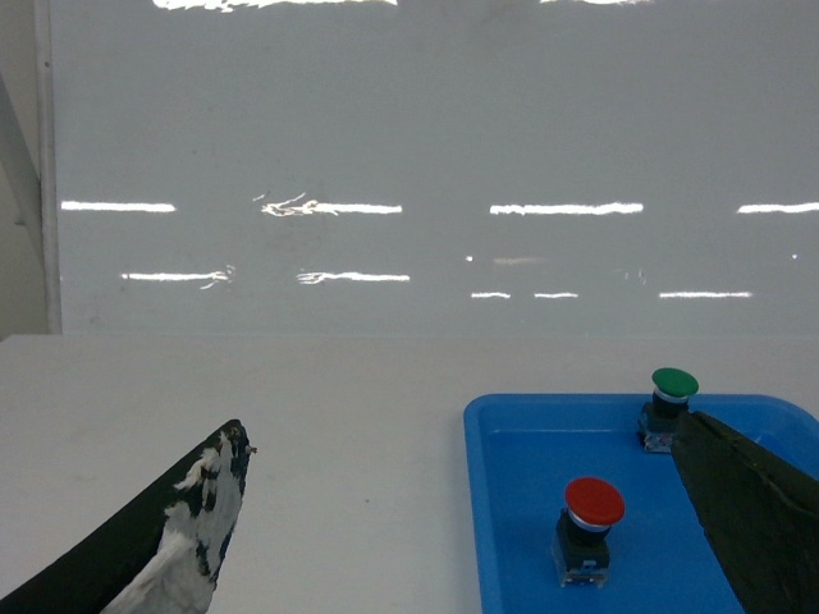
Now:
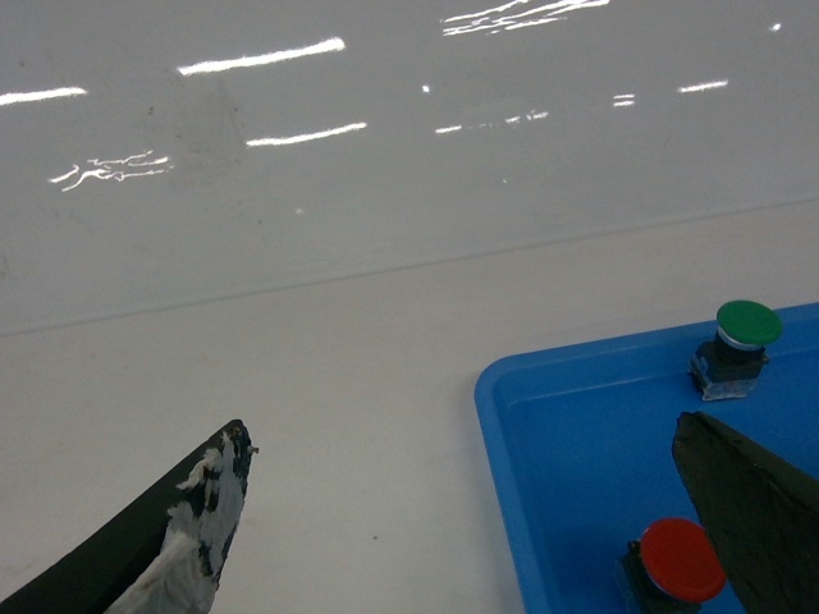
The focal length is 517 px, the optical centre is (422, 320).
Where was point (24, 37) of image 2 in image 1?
[204, 136]
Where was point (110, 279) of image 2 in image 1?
[199, 307]
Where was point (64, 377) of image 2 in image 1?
[146, 368]
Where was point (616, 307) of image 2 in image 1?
[587, 385]
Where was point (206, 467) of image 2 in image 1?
on the gripper
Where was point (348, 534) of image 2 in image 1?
[348, 496]
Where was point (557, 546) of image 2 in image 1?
[510, 525]
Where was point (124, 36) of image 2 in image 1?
[267, 144]
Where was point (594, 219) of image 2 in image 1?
[581, 326]
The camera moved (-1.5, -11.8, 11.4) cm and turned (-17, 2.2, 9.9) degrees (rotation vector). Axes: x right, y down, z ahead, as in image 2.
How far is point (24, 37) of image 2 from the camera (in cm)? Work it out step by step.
Match in image 1: (204, 136)
Lens distortion: small
Corrected for the turn = (204, 136) rotated by (17, -2.2, -9.9) degrees = (94, -15)
Parallax in x = 94 − 24 = 70 px
Pixels from centre = 94 − 422 = -328 px
Depth = (focal length × move right − pixels from centre × move ahead) ÷ parallax = (517 × (-1.5) − (-328) × 11.4) ÷ 70 = (-775.5 − (-3739.2)) ÷ 70 = 2963.7 ÷ 70 = 42.3 cm
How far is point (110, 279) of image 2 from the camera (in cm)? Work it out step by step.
Match in image 1: (199, 307)
Lens distortion: small
Corrected for the turn = (199, 307) rotated by (17, -2.2, -9.9) degrees = (152, 191)
Parallax in y = 191 − 279 = -88 px
Pixels from centre = 191 − 320 = -129 px
Depth = (focal length × move down − pixels from centre × move ahead) ÷ parallax = (517 × (-11.8) − (-129) × 11.4) ÷ (-88) = (-6100.6 − (-1470.6)) ÷ (-88) = -4630 ÷ (-88) = 52.6 cm
